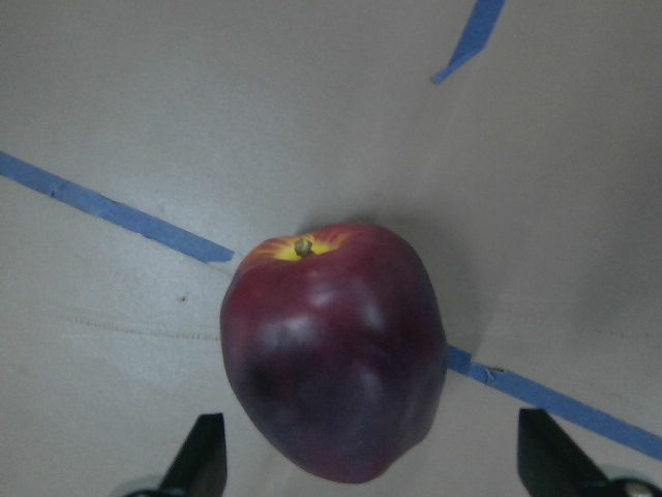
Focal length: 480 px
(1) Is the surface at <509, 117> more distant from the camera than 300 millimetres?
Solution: No.
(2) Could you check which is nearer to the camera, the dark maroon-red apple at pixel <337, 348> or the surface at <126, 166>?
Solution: The dark maroon-red apple at pixel <337, 348>.
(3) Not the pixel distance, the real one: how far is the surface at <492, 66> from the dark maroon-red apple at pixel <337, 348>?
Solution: 121 millimetres.
